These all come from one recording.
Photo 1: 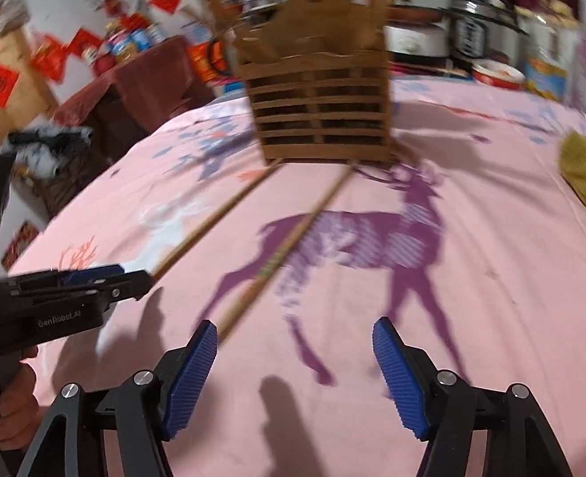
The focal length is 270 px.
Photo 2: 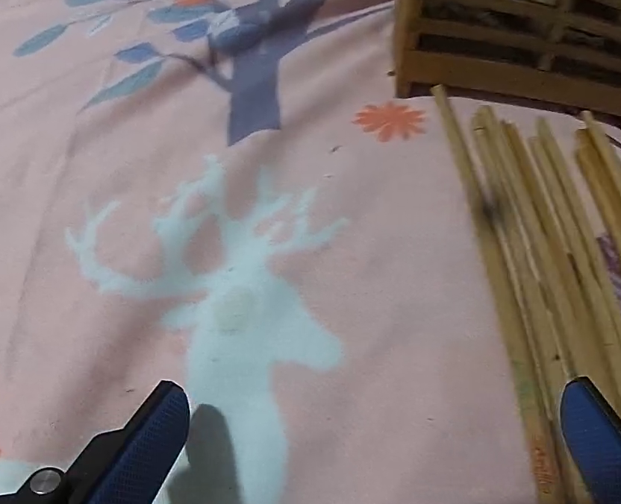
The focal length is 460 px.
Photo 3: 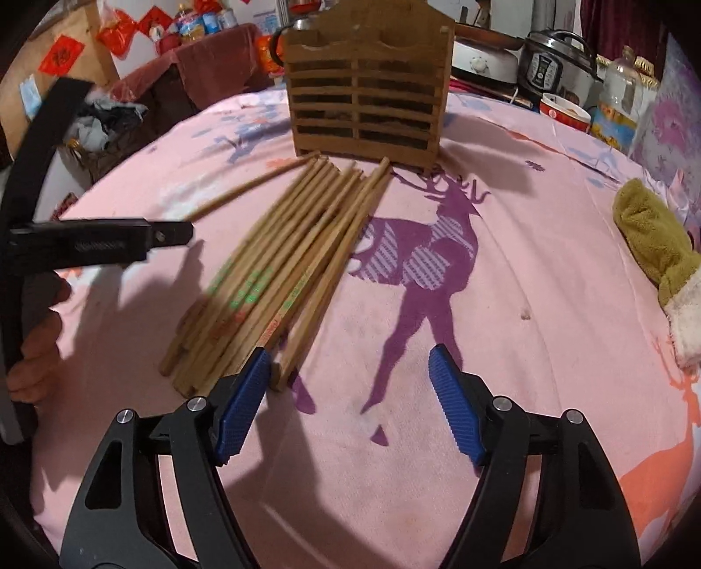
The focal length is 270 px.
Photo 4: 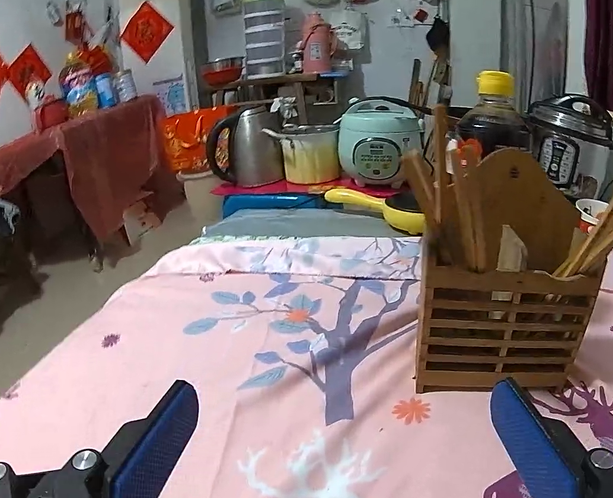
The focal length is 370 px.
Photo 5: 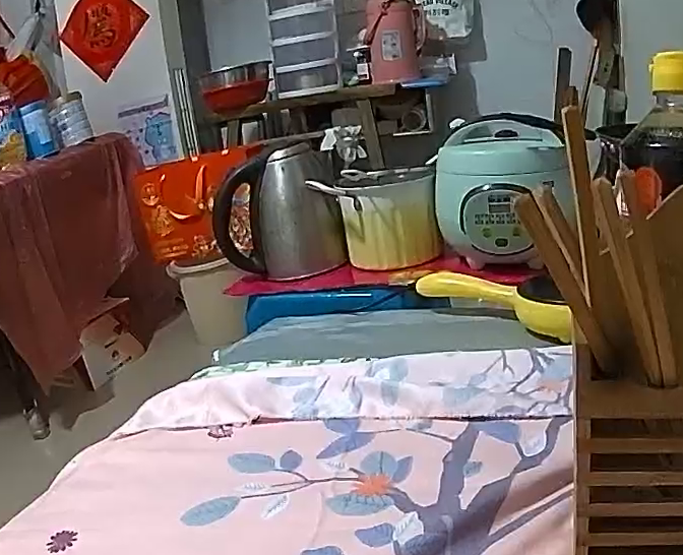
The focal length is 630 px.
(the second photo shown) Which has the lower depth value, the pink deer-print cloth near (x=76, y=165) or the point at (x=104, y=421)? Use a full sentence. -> Weighing the pink deer-print cloth near (x=76, y=165) against the point at (x=104, y=421) for camera distance, the nearer is the point at (x=104, y=421).
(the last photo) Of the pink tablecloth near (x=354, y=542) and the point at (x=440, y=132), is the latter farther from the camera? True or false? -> True
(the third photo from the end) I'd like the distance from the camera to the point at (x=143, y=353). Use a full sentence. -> The photo places the point at (x=143, y=353) at a depth of 12.2 cm.
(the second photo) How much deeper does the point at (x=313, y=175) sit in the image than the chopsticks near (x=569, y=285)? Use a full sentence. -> Compared with the chopsticks near (x=569, y=285), the point at (x=313, y=175) is farther from the lens by 2.9 cm.
